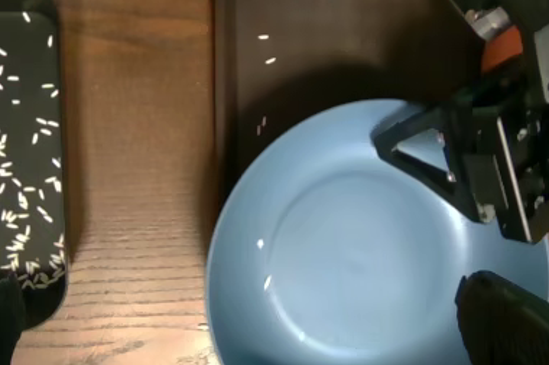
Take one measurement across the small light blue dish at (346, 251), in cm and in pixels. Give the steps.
True size ≈ 19.6 cm
Edges: (211, 244), (548, 244)
Size in pixels = 548 - 211 = 337 px
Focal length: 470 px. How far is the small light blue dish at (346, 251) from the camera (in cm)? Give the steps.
Distance from the camera = focal length * true size / size in pixels = 470 * 19.6 / 337 = 27.3 cm
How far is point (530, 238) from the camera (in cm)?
20.1
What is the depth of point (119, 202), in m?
0.29
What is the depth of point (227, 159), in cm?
29.2
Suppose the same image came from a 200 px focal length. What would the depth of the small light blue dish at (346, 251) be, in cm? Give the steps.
Distance from the camera = focal length * true size / size in pixels = 200 * 19.6 / 337 = 11.6 cm
